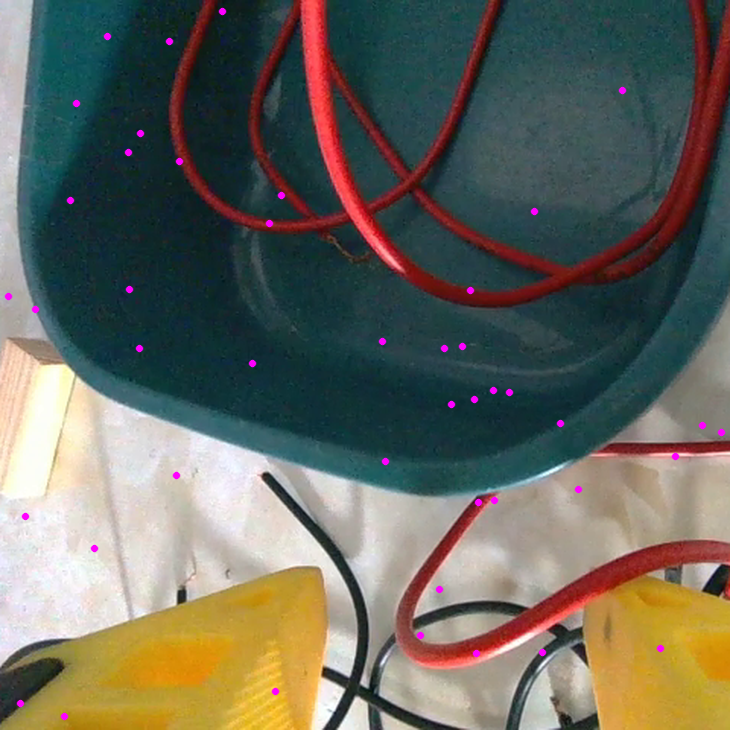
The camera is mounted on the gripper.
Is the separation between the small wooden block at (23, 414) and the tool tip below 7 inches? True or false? false
